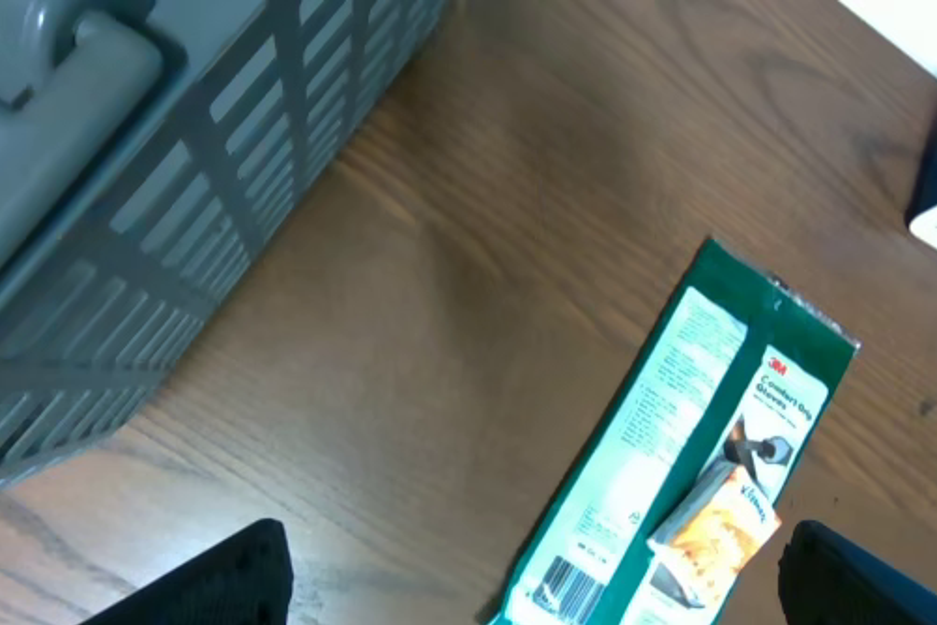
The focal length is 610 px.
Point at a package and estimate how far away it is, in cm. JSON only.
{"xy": [719, 403], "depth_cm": 40.3}
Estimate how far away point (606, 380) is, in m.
0.397
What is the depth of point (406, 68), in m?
0.382
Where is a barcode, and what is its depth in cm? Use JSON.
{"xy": [565, 597], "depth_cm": 35.9}
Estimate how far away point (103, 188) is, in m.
0.122
